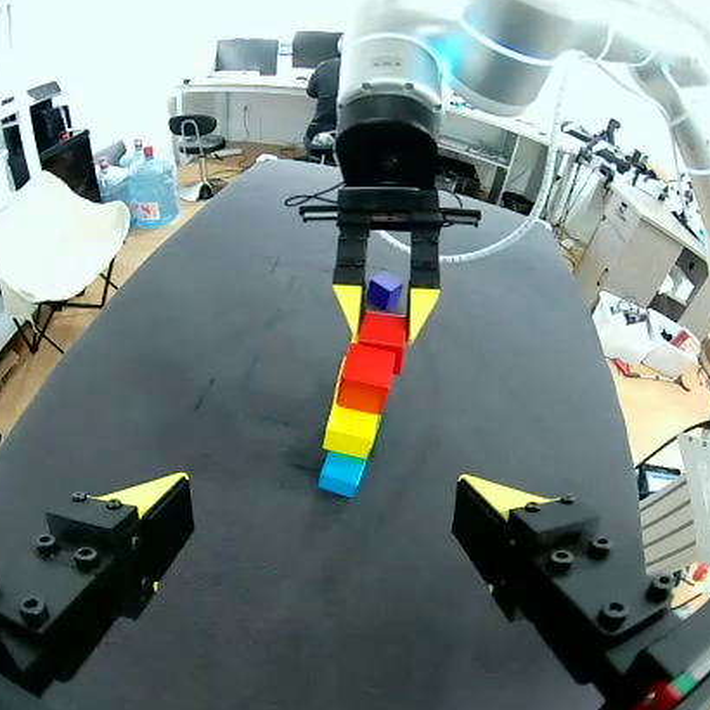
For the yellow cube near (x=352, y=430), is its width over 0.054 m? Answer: No
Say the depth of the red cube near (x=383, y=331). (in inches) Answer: Around 9.6 in
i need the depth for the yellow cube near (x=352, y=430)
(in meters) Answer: Around 0.225 m
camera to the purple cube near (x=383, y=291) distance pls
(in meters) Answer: Around 0.423 m
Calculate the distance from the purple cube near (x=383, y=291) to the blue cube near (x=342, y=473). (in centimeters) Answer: Around 23.3 cm
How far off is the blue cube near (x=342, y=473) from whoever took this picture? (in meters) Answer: Around 0.264 m
